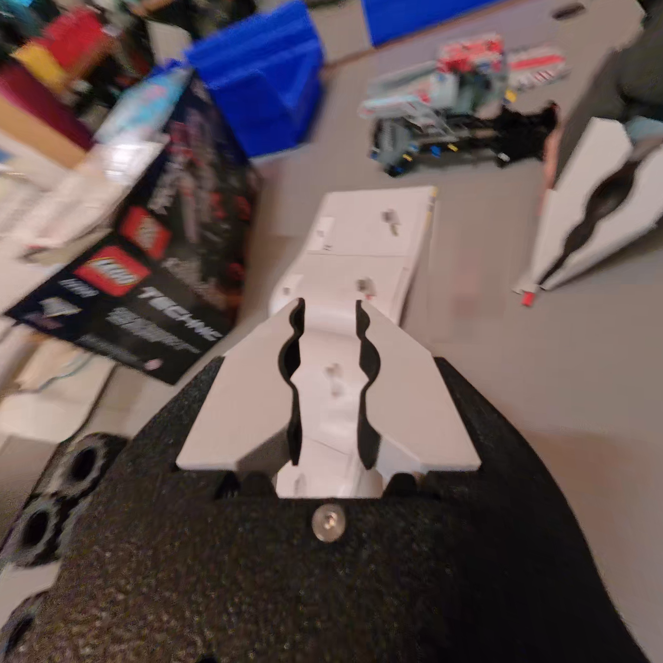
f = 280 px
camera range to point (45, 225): 0.22 metres.
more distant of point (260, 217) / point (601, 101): Point (260, 217).
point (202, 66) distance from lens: 0.52 metres.
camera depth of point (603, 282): 0.20 metres.
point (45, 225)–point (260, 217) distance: 0.22 metres.
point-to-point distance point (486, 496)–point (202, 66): 0.75 metres.
